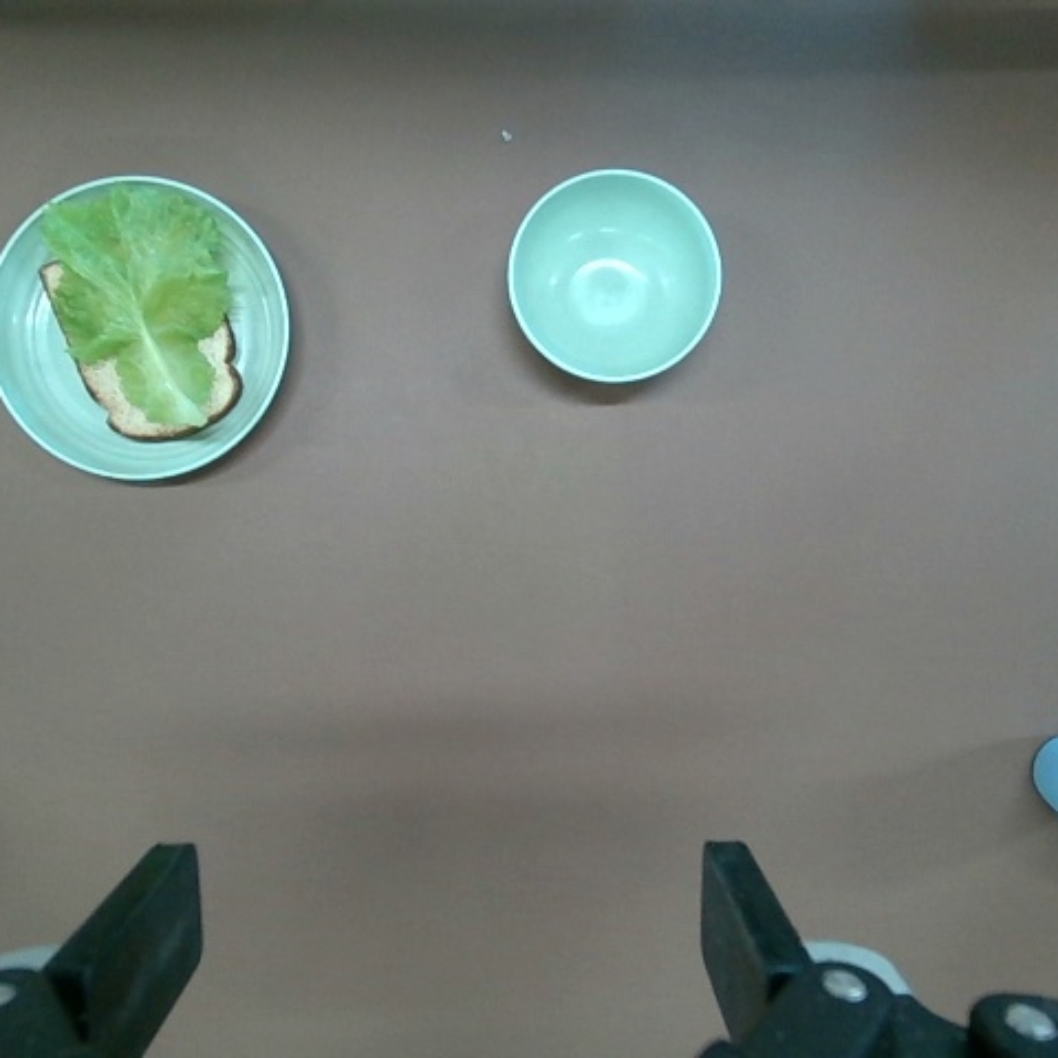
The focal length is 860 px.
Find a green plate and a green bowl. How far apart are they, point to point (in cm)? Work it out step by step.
Green plate: at (42, 391), depth ≈ 56.8 cm
Green bowl: at (616, 254), depth ≈ 57.4 cm
Gap in the image plane ≈ 39.5 cm
Depth gap = 57.4 - 56.8 = 0.6 cm
Distance = √(gap in the image plane² + depth gap²) = √(39.5² + 0.6²) = 39.5 cm
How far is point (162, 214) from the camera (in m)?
0.554
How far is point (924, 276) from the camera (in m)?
0.598
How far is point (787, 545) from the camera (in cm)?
59.9
